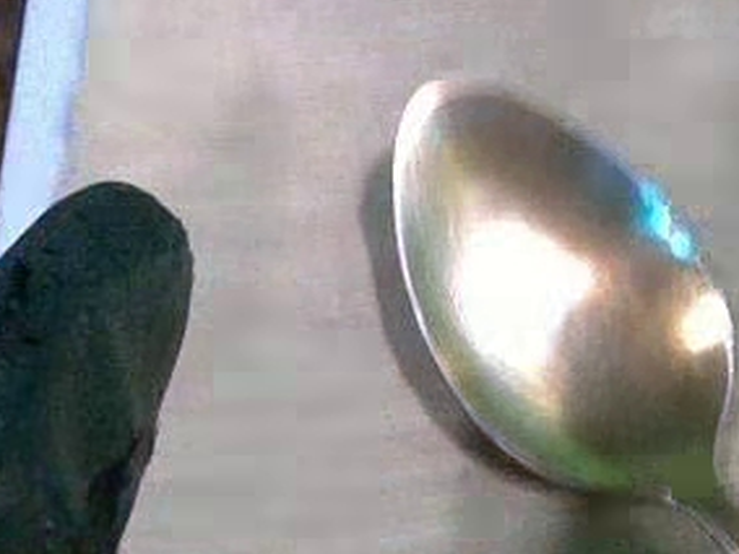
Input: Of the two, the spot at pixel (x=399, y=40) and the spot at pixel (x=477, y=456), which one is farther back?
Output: the spot at pixel (x=399, y=40)
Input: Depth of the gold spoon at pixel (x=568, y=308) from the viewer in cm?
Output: about 14.8 cm
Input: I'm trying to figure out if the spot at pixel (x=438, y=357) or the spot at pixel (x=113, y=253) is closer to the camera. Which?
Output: the spot at pixel (x=113, y=253)
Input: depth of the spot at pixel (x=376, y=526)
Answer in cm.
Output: about 13.8 cm
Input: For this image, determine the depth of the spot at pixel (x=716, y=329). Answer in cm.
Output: about 14.5 cm
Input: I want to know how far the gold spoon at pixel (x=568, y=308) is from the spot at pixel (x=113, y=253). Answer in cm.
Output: about 7.8 cm
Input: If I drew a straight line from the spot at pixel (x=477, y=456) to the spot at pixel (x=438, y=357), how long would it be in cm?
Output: about 1.5 cm
